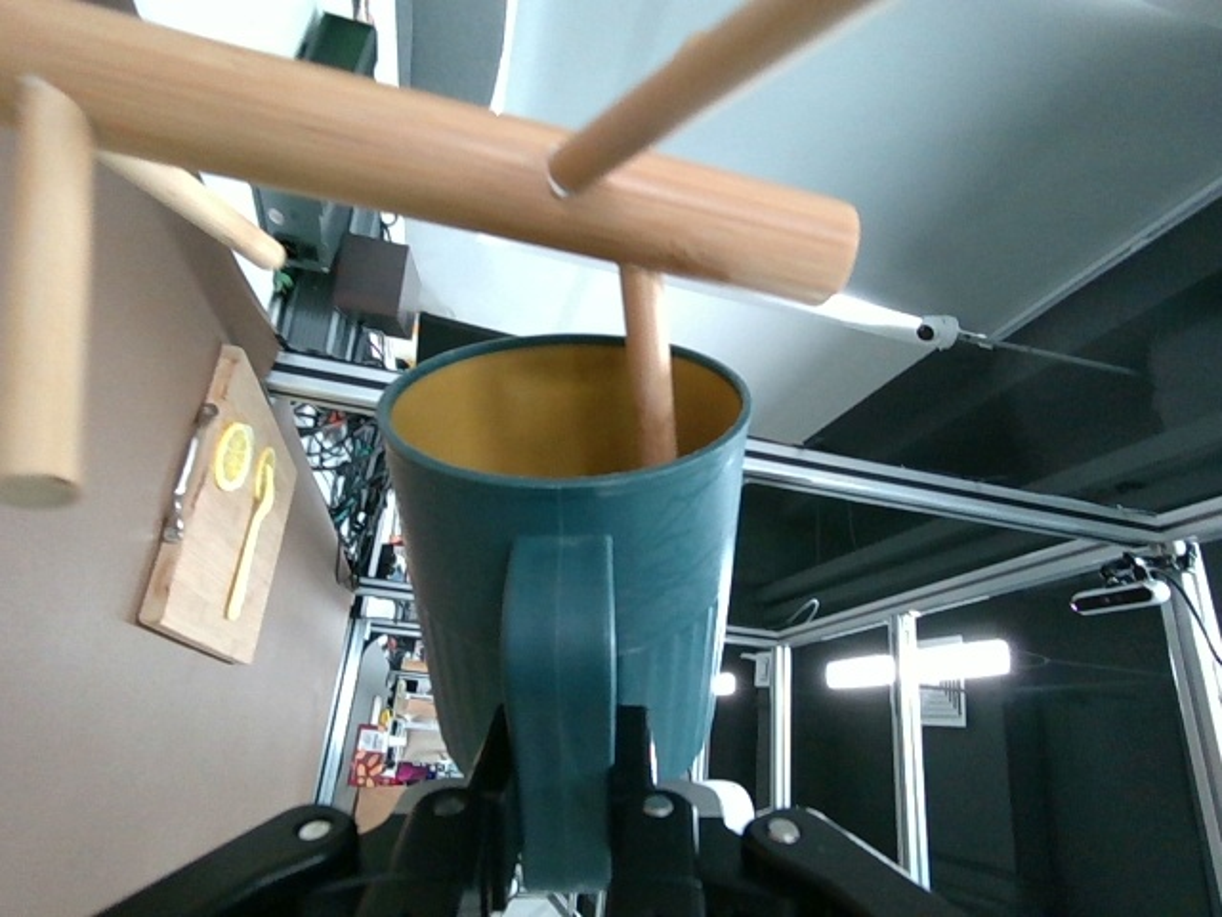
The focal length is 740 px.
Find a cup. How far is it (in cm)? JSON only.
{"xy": [569, 564], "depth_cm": 13.2}
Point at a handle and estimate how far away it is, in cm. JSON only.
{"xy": [558, 612], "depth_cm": 12.4}
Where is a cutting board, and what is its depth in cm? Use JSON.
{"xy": [197, 568], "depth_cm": 61.4}
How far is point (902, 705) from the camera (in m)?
1.454
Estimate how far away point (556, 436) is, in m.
0.202
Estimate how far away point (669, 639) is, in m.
0.155
